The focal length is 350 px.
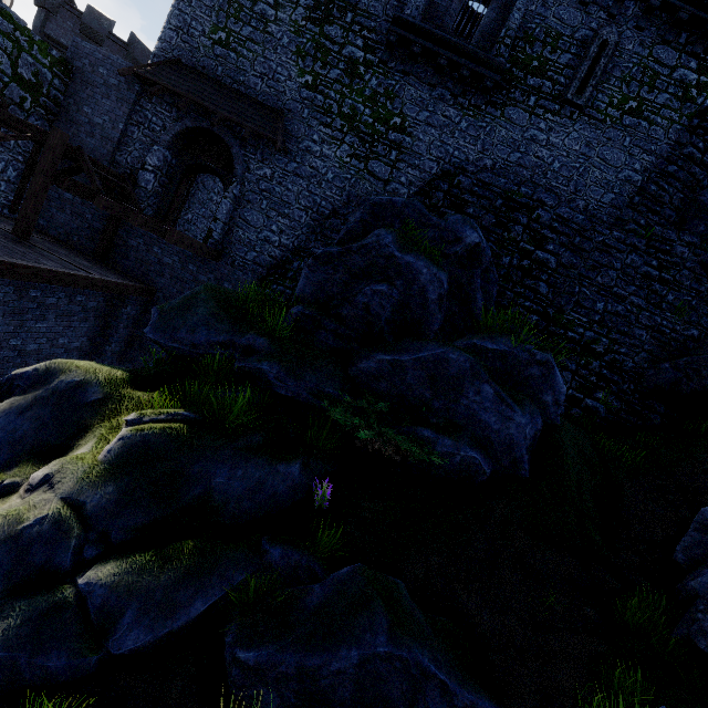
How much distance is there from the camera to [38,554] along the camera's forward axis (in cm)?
457

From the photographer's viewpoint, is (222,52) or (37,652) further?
(222,52)

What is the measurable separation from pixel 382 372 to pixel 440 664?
16.5ft

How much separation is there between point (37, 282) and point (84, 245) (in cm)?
474

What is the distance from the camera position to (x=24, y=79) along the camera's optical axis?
38.8 ft

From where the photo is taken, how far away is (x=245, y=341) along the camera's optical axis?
8117mm

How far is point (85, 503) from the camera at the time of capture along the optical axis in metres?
5.02

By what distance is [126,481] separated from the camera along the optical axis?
17.5 feet

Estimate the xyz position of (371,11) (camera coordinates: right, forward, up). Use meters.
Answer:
(0.60, 12.34, 11.94)

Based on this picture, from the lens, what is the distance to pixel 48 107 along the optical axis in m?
12.8

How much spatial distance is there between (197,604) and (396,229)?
882 centimetres

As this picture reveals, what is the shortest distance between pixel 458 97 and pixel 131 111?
469 inches

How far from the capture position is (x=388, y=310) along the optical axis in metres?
8.88

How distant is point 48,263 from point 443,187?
12.2m

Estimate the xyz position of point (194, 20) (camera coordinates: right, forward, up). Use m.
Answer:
(-5.76, 12.75, 12.01)

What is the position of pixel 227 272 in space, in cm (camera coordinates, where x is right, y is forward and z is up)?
(-472, 1318, 303)

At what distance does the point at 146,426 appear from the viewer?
19.0ft

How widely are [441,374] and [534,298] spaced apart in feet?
20.5

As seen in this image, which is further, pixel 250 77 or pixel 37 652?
pixel 250 77

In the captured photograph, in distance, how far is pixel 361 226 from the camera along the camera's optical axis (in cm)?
1059
